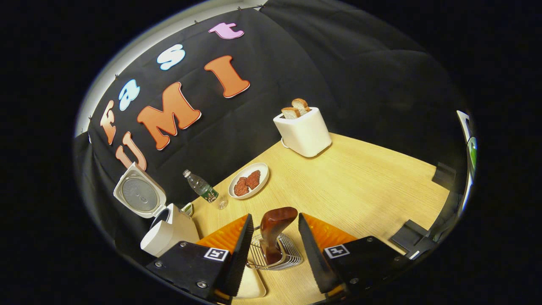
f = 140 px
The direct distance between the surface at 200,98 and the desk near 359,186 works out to 80.1 centimetres.
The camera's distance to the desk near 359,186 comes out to 25.9 centimetres.
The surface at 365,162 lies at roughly 30.2 centimetres from the camera.
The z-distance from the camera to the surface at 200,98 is 59.9 centimetres.
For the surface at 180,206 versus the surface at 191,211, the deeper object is the surface at 180,206.
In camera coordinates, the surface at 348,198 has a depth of 25.4 centimetres.
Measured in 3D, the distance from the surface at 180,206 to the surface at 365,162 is 111.0 centimetres.
